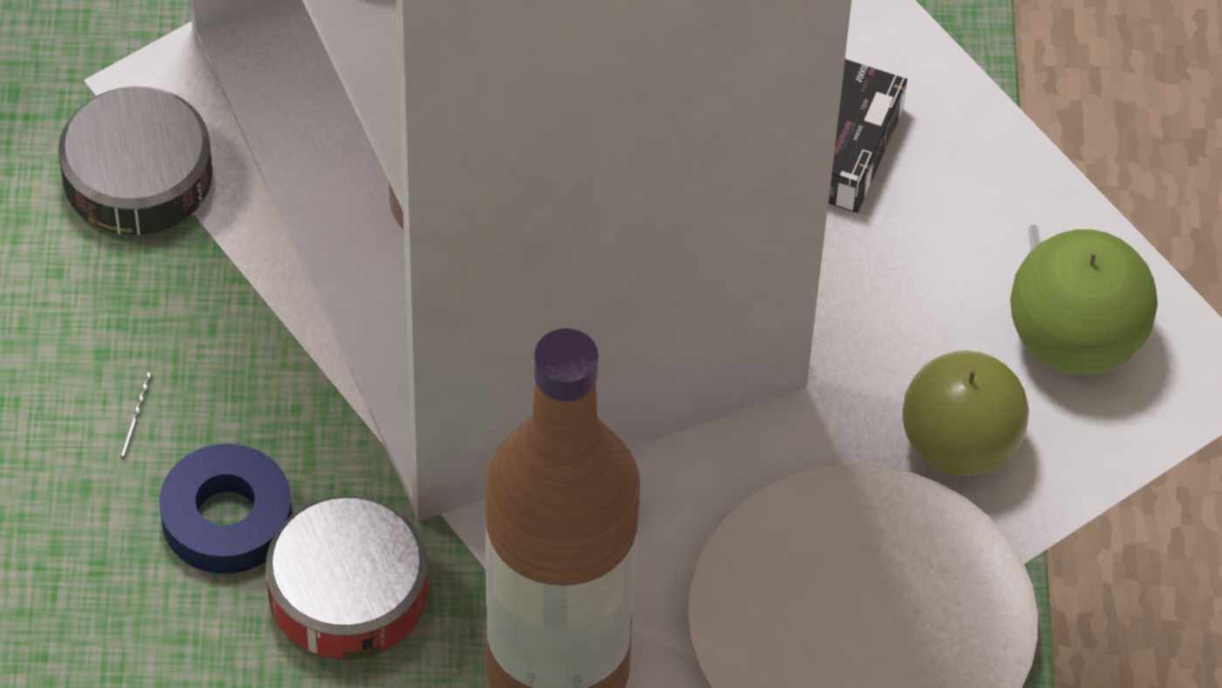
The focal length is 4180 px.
[INFO] distance the point at (1072, 236) to the can located at (346, 577): 0.44 m
[INFO] estimated depth of the can located at (346, 577): 2.20 m
[INFO] depth of the point at (970, 657): 2.21 m
